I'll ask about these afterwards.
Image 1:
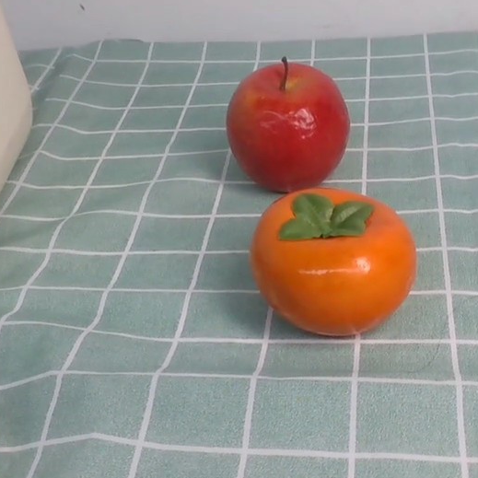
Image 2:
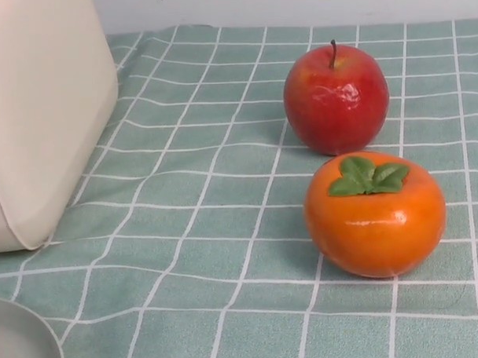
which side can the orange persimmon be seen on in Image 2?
right
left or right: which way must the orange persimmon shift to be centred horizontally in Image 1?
left
